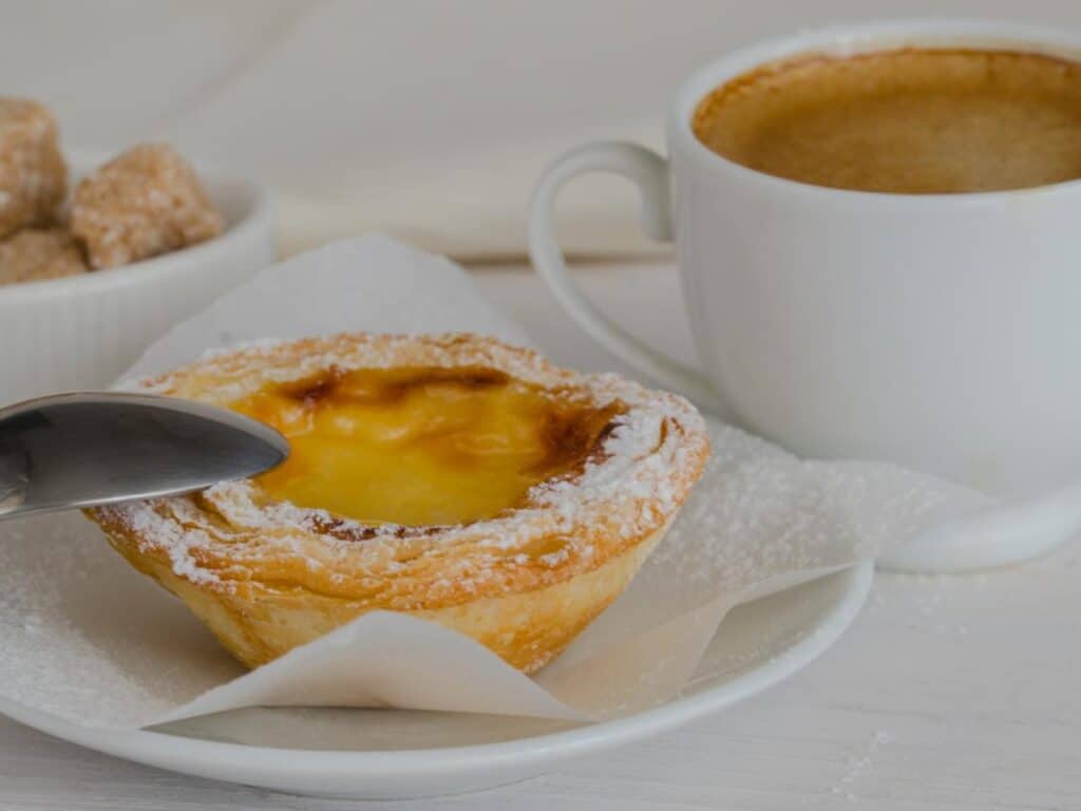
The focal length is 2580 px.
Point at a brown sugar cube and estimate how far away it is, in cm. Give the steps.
Pixel: (141, 208)
Opposite edges: (71, 224), (206, 192)
Size in pixels = √((206 − 71)² + (224 − 192)²) = 139 px
True size ≈ 2.1 cm
Distance from the camera = focal length × true size / size in pixels = 2580 × 2.1 / 139 = 39.0 cm
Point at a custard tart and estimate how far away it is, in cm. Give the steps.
Pixel: (419, 494)
Opposite edges: (91, 515), (701, 468)
Size in pixels = √((701 − 91)² + (515 − 468)²) = 612 px
True size ≈ 7.0 cm
Distance from the camera = focal length × true size / size in pixels = 2580 × 7.0 / 612 = 29.5 cm
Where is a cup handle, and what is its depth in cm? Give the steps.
Pixel: (655, 228)
Opposite edges: (576, 150), (710, 410)
Size in pixels = √((710 − 576)² + (410 − 150)²) = 292 px
True size ≈ 4.3 cm
Distance from the camera = focal length × true size / size in pixels = 2580 × 4.3 / 292 = 38.0 cm
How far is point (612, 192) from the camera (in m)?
0.507
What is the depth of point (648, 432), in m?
0.305
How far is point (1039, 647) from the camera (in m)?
0.318
